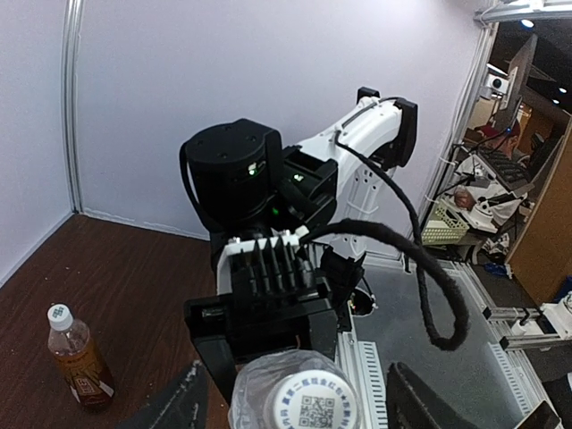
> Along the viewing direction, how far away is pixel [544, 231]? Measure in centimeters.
206.2 cm
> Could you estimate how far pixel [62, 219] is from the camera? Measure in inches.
27.7 in
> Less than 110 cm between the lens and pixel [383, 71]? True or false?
true
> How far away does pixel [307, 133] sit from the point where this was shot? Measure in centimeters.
69.2 cm
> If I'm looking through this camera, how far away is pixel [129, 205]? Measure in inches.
31.0 in
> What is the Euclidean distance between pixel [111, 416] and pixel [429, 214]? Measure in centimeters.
84.0 cm
